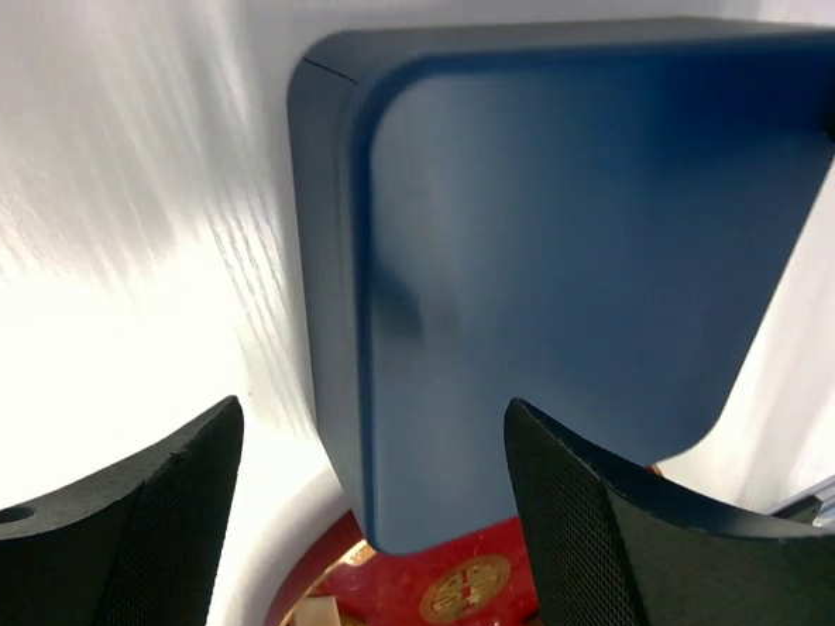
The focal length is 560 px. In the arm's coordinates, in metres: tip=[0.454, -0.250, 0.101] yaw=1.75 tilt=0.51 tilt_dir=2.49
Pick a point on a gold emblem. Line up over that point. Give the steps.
Gold emblem: pixel (476, 581)
Where the gripper would land: (333, 349)
Gap right in the picture ≈ 0.110 m
Gap up in the picture ≈ -0.245 m
Picture right, in the arm's axes = (cos(yaw), sin(yaw)) = (cos(1.75), sin(1.75)) = (-0.178, 0.984)
Picture up, in the arm's axes = (-sin(yaw), cos(yaw)) = (-0.984, -0.178)
Move = gap right × picture right + gap up × picture up = 0.110 × (-0.178, 0.984) + (-0.245) × (-0.984, -0.178) = (0.221, 0.152) m
New position = tip + move = (0.454, -0.250) + (0.221, 0.152) = (0.675, -0.098) m
Length of the move = √(0.221² + 0.152²) = 0.268 m
Already lined up (within 0.02 m)? 0.268 ≥ 0.02, so no
